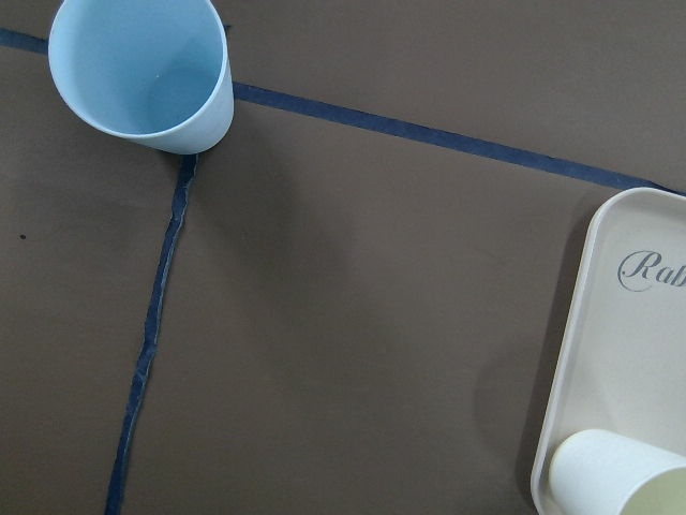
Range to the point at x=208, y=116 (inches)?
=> Maybe 9.1 inches.
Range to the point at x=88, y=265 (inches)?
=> Maybe 11.7 inches.
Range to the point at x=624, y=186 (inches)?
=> Maybe 12.5 inches.
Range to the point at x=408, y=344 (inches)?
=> Maybe 12.2 inches.
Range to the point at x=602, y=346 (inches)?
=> Maybe 12.4 inches.
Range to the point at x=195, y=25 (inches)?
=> Maybe 9.9 inches.
